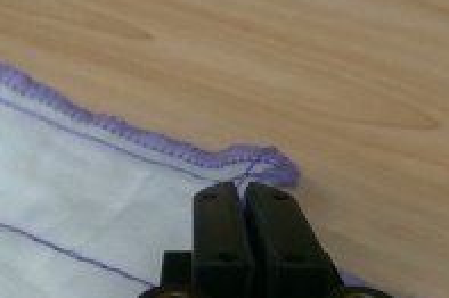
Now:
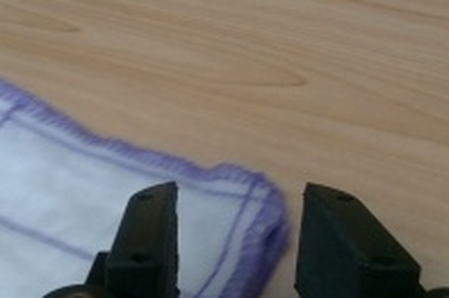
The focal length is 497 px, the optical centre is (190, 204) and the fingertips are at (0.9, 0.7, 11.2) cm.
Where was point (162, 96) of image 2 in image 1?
[260, 130]
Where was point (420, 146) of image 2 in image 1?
out of view
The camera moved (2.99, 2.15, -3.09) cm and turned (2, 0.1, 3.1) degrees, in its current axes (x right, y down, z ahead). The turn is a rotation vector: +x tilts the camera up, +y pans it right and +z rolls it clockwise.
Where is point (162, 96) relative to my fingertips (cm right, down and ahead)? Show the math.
Match in image 1: (260, 130)
Lens distortion: small
Corrected for the turn = (260, 130) rotated by (-2, -0.1, -3.1) degrees = (255, 144)
Shift in x = 255 - 162 = 93 px
Pixels from centre = 255 - 190 = 65 px
Depth = (focal length * move right - pixels from centre * move ahead) / shift = (497 * 2.99 - 65 * (-3.09)) / 93 = (1486.03 - (-200.85)) / 93 = 1686.88 / 93 = 18.1 cm
Right of the camera = (x - centre x) * depth / focal length = (162 - 190) * 18.1 / 497 = -1.0 cm
Down from the camera = (y - centre y) * depth / focal length = (96 - 204) * 18.1 / 497 = -3.9 cm
From the fingertips = (right, down, depth) - fingertips = (-1.0, -3.9, 18.1) - (0.9, 0.7, 11.2) = (-1.9, -4.6, 6.9) cm
Would the fingertips close on that exact spot? no
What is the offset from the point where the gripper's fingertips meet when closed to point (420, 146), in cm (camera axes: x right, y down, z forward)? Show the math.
Match in image 1: out of view, so can't triangulate
Depth ≈ 15.5 cm
Right of the camera = (x - centre x) * depth / focal length = (420 - 190) * 15.5 / 497 = 7.2 cm
Down from the camera = (y - centre y) * depth / focal length = (146 - 204) * 15.5 / 497 = -1.8 cm
From the fingertips = (right, down, depth) - fingertips = (7.2, -1.8, 15.5) - (0.9, 0.7, 11.2) = (6.3, -2.5, 4.3) cm
Would the fingertips close on that exact spot? no
